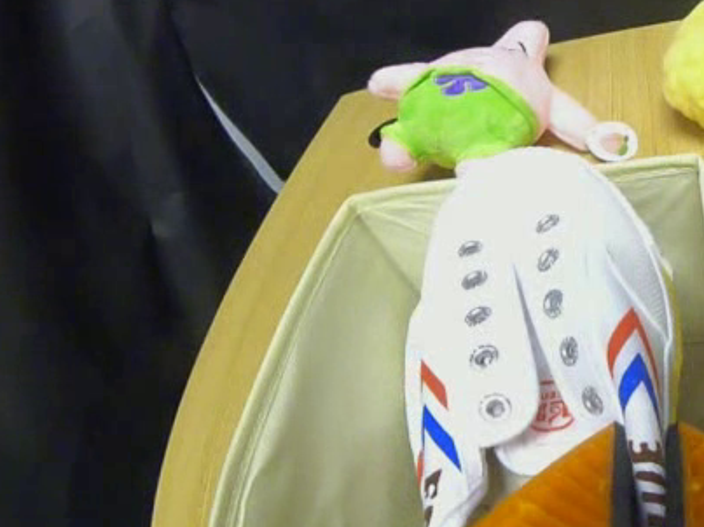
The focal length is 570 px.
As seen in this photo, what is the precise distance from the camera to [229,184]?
3.562 feet

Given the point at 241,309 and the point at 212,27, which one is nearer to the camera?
the point at 241,309

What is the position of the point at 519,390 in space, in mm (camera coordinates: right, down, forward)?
(43, 40, 148)

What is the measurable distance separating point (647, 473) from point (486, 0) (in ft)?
2.59

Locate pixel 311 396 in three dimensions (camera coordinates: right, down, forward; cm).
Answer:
(-2.4, 7.1, 27.3)

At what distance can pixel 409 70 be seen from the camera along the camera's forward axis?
53.7 centimetres

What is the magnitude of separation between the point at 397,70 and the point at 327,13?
38.6 centimetres

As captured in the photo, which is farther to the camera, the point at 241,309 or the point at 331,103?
the point at 331,103

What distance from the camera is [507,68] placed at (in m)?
0.48

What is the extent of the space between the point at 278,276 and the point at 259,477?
16.13 inches

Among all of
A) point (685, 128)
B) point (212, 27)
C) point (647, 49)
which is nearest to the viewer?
point (685, 128)

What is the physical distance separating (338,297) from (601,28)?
64.9 cm

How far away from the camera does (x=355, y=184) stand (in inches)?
27.08

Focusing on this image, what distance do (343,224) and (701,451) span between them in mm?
233

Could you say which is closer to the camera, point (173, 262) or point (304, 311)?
point (304, 311)

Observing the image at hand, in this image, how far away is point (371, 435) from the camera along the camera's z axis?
29.5 cm

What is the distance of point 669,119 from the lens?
18.02 inches

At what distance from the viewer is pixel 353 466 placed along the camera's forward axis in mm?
280

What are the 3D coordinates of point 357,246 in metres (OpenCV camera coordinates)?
(0.003, -0.010, 0.317)

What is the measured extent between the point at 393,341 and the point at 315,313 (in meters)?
0.06

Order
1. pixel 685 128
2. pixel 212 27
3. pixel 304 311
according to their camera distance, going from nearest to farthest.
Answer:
pixel 304 311
pixel 685 128
pixel 212 27

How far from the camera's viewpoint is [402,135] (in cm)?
51.9

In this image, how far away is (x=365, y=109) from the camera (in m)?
0.85
